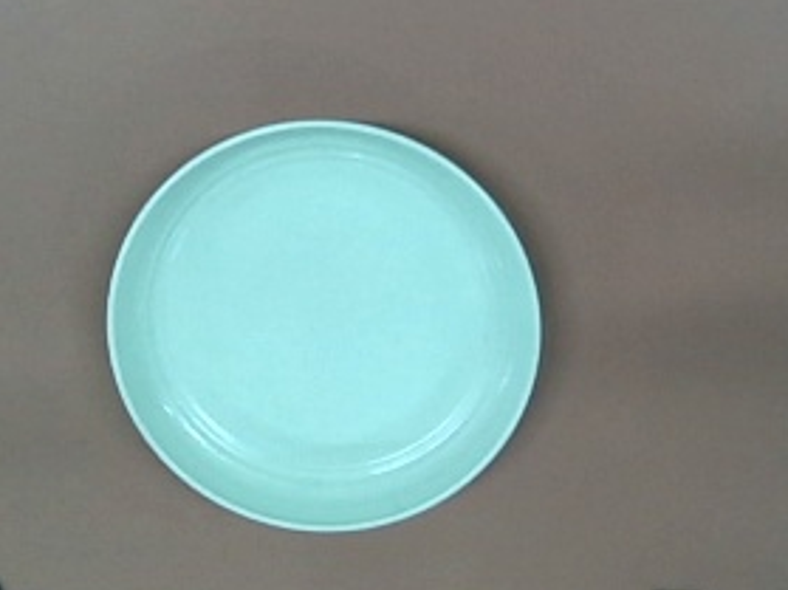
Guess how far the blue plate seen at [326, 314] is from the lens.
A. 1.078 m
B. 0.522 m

B.

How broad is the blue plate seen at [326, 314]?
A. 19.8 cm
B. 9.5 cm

A.

